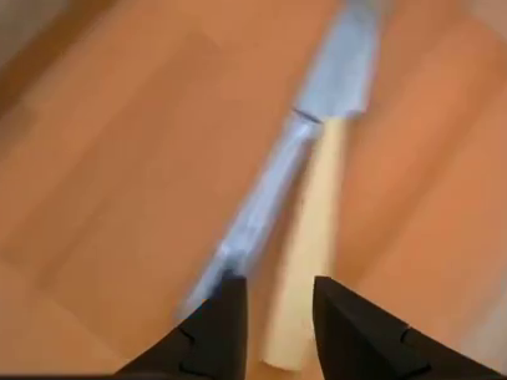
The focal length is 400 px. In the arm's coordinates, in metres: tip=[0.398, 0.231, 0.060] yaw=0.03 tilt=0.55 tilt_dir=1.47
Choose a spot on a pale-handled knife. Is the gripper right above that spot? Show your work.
Pale-handled knife: at (307, 249)
Going straight down, the gripper lands at: (258, 301)
Gap right in the picture ≈ 0.020 m
Gap up in the picture ≈ 0.021 m
Picture right, in the arm's axes = (cos(yaw), sin(yaw)) = (cos(0.03), sin(0.03)) = (1.000, 0.030)
Picture up, in the arm's axes = (-sin(yaw), cos(yaw)) = (-0.030, 1.000)
Move = gap right × picture right + gap up × picture up = 0.020 × (1.000, 0.030) + 0.021 × (-0.030, 1.000) = (0.019, 0.022) m
New position = tip + move = (0.398, 0.231) + (0.019, 0.022) = (0.417, 0.253) m
Length of the move = √(0.019² + 0.022²) = 0.029 m
Lined up (within 0.02 m)? 0.029 ≥ 0.02, so no
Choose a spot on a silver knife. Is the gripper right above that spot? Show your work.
Silver knife: at (260, 213)
Going straight down, the gripper lands at: (258, 301)
Gap right in the picture ≈ 0.000 m
Gap up in the picture ≈ 0.036 m
Picture right, in the arm's axes = (cos(yaw), sin(yaw)) = (cos(0.03), sin(0.03)) = (1.000, 0.030)
Picture up, in the arm's axes = (-sin(yaw), cos(yaw)) = (-0.030, 1.000)
Move = gap right × picture right + gap up × picture up = 0.000 × (1.000, 0.030) + 0.036 × (-0.030, 1.000) = (-0.001, 0.036) m
New position = tip + move = (0.398, 0.231) + (-0.001, 0.036) = (0.397, 0.267) m
Length of the move = √((-0.001)² + 0.036²) = 0.036 m
Lined up (within 0.02 m)? 0.036 ≥ 0.02, so no
